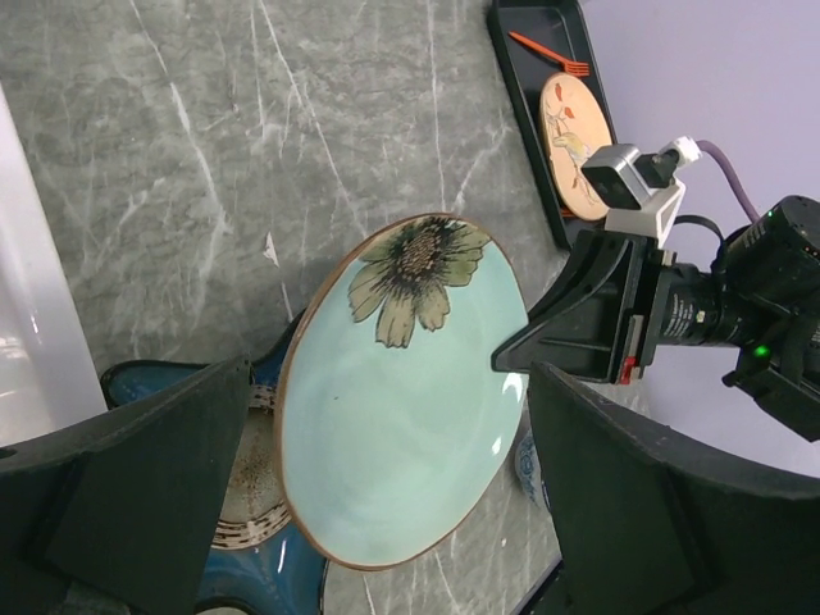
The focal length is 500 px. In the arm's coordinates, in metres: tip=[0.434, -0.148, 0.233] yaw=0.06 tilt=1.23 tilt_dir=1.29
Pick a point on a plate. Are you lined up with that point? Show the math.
Plate: at (397, 419)
Spot straight below the gripper: (155, 389)
Offset right in the image ≈ 0.096 m
Offset up in the image ≈ -0.015 m
Image right, in the arm's axes = (cos(yaw), sin(yaw)) = (cos(0.06), sin(0.06)) = (0.998, 0.060)
Image up, in the arm's axes = (-sin(yaw), cos(yaw)) = (-0.060, 0.998)
Move = offset right × image right + offset up × image up = 0.096 × (0.998, 0.060) + (-0.015) × (-0.060, 0.998) = (0.097, -0.009) m
New position = tip + move = (0.434, -0.148) + (0.097, -0.009) = (0.531, -0.157) m
Distance to move = √(0.097² + (-0.009)²) = 0.097 m
Lined up (within 0.02 m)? 0.097 ≥ 0.02, so no
